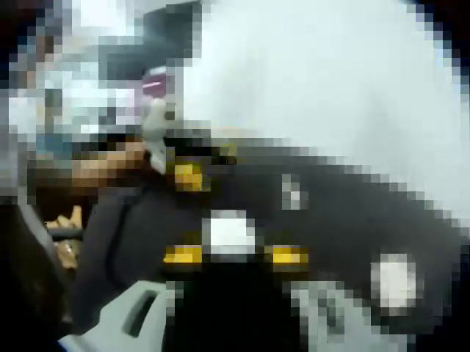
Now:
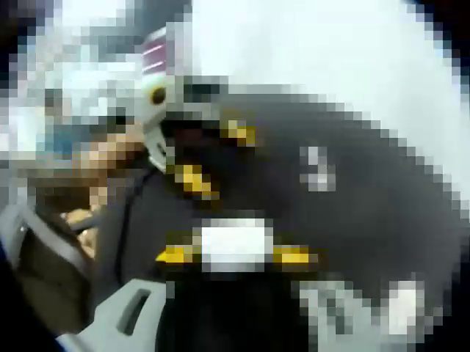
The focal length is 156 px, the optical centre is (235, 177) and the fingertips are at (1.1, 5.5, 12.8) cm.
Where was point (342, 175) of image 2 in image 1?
[316, 197]
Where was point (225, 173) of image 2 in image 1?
[217, 187]
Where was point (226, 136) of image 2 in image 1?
[217, 154]
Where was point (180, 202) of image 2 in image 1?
[174, 211]
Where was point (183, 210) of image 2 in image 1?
[179, 218]
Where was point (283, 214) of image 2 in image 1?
[266, 224]
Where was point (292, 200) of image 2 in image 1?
[272, 214]
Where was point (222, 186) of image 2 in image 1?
[214, 198]
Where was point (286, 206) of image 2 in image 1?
[269, 218]
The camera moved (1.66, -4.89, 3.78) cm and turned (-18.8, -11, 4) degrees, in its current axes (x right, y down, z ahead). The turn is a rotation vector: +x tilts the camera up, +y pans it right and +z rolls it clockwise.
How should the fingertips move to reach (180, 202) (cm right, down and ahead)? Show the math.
In image 1: (174, 211)
Lens distortion: small
Corrected for the turn = (174, 211) rotated by (18.8, 11, -4) degrees = (208, 162)
Shift in y = 162 - 202 = -40 px
Pixels from centre = 162 - 177 = -15 px
Depth = (focal length * move down - pixels from centre * move ahead) / shift = (156 * (-4.89) - (-15) * 3.78) / (-40) = (-762.84 - (-56.7)) / (-40) = -706.14 / (-40) = 17.7 cm
Right of the camera ≈ -6.6 cm
Down from the camera ≈ 3.0 cm
From the fingertips = (right, down, depth) - fingertips = (-6.6, 3.0, 17.7) - (1.1, 5.5, 12.8) = (-7.7, -2.5, 4.9) cm
Between the fingers? no
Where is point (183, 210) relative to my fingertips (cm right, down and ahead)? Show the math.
In image 1: (179, 218)
Lens distortion: small
Corrected for the turn = (179, 218) rotated by (18.8, 11, -4) degrees = (213, 168)
Shift in y = 168 - 210 = -42 px
Pixels from centre = 168 - 177 = -9 px
Depth = (focal length * move down - pixels from centre * move ahead) / shift = (156 * (-4.89) - (-9) * 3.78) / (-42) = (-762.84 - (-34.02)) / (-42) = -728.82 / (-42) = 17.4 cm
Right of the camera ≈ -6.1 cm
Down from the camera ≈ 3.9 cm
From the fingertips = (right, down, depth) - fingertips = (-6.1, 3.9, 17.4) - (1.1, 5.5, 12.8) = (-7.2, -1.6, 4.6) cm
Between the fingers? no
